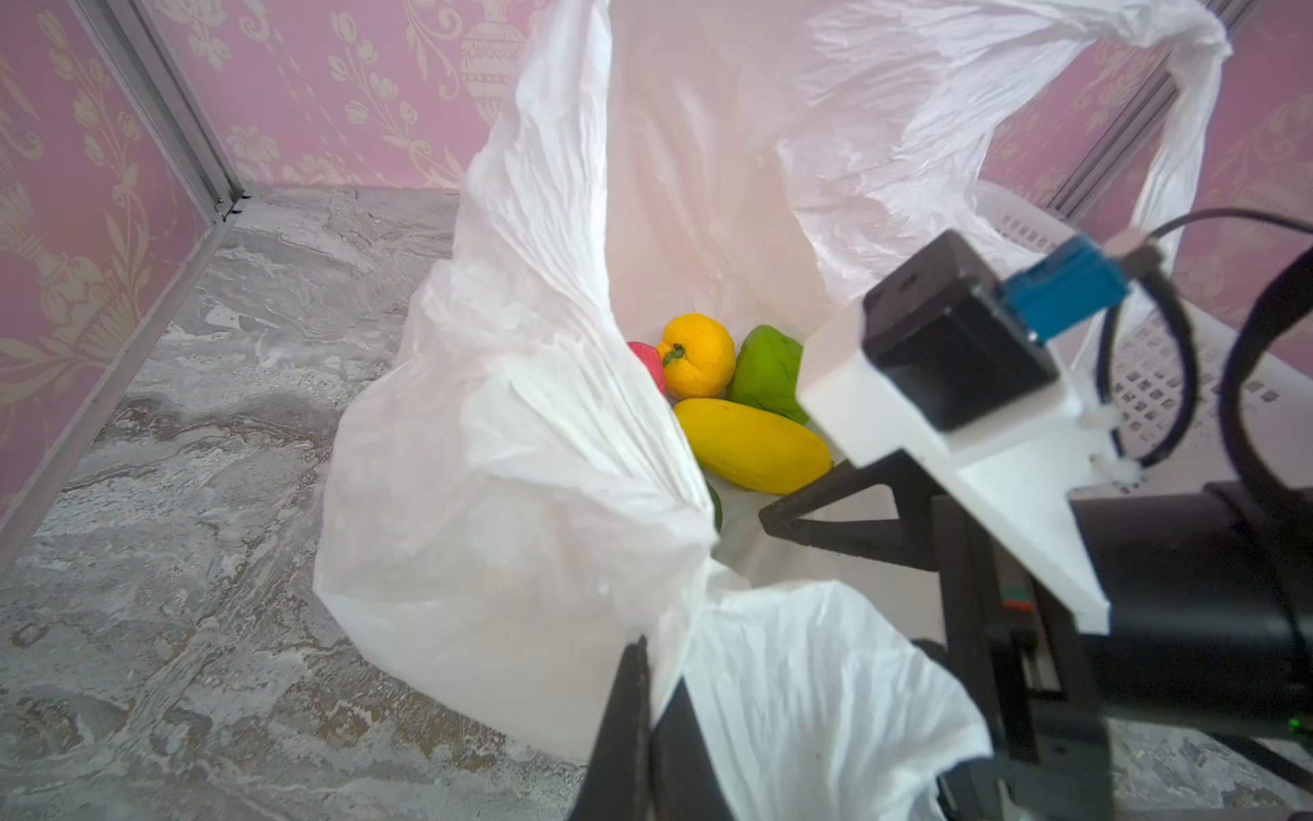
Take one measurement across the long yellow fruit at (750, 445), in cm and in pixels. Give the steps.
Physical span ≈ 5.2 cm
Edges: (738, 484), (761, 410)
Span in the image = √((761 - 738)² + (484 - 410)²) = 77 px
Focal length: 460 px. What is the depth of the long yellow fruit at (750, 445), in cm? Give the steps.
Depth = focal length · physical span / span in the image = 460 · 5.2 / 77 = 31.1 cm
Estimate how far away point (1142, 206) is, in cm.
17.9
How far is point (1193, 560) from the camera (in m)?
0.115
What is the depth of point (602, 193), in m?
0.128
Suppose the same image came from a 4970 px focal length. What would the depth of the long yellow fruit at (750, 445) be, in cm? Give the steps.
Depth = focal length · physical span / span in the image = 4970 · 5.2 / 77 = 335.6 cm
